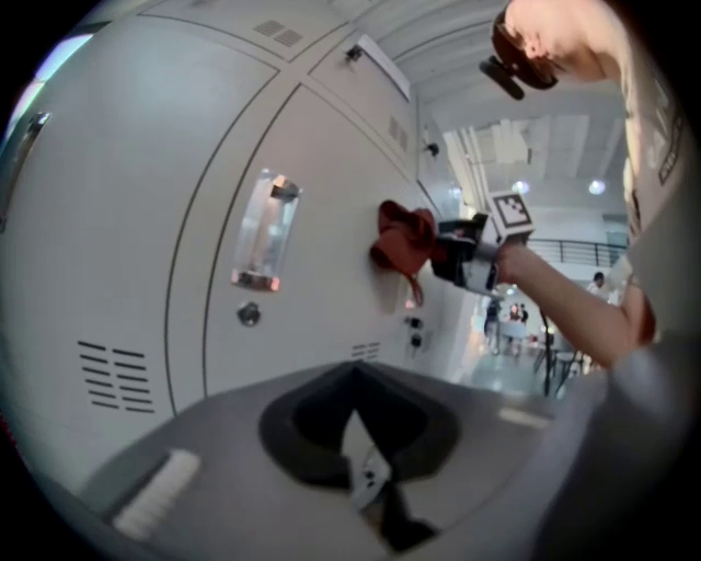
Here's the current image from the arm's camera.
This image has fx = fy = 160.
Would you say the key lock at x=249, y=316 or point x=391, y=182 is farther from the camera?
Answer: Point x=391, y=182, it's more distant.
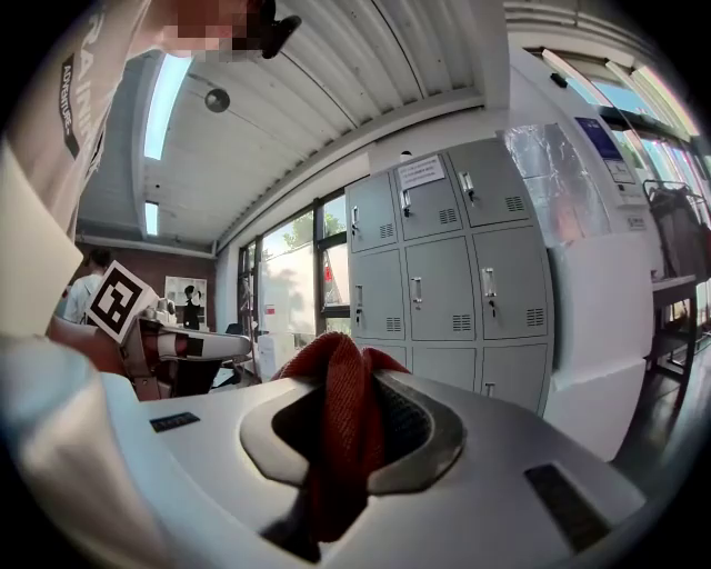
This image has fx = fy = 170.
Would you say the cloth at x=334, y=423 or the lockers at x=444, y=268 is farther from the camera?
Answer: The lockers, it's more distant.
